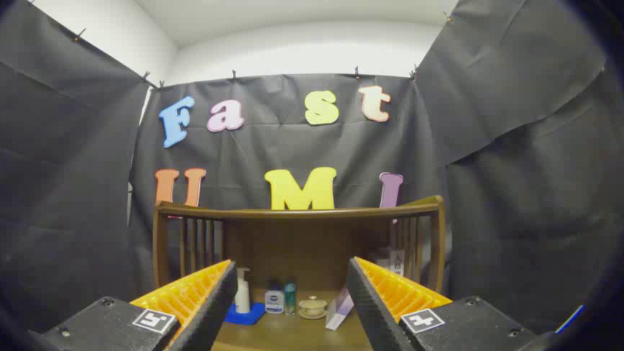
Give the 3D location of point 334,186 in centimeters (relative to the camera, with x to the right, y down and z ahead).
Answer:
(10.4, 5.8, 107.1)

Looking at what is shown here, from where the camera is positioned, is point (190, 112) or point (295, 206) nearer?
point (295, 206)

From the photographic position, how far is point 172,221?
102.3 cm

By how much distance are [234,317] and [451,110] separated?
4.359 ft

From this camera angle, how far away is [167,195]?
1070 mm

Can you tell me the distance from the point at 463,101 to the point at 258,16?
2109 millimetres

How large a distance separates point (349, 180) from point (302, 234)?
0.459 meters

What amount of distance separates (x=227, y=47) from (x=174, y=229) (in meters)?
1.957

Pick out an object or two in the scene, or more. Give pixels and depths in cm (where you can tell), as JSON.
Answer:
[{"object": "countertop", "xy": [296, 339], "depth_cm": 45.8}, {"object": "small lidded pot", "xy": [313, 306], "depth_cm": 58.9}, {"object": "wooden railing", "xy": [299, 213], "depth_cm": 39.0}, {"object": "small jar", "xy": [274, 302], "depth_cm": 63.3}, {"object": "white pump bottle", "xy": [242, 290]}]

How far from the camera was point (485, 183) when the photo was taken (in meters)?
0.774

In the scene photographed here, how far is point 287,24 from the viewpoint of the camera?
188.2cm

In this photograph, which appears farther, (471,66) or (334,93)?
(334,93)

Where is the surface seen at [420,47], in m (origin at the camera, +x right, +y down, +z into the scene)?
(1.007, -1.323, 1.662)

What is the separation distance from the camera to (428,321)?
0.069 metres

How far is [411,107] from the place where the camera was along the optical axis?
47.95 inches

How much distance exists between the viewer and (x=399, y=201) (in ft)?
3.542

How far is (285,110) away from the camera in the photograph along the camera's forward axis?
3.933ft

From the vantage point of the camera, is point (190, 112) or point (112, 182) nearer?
point (112, 182)
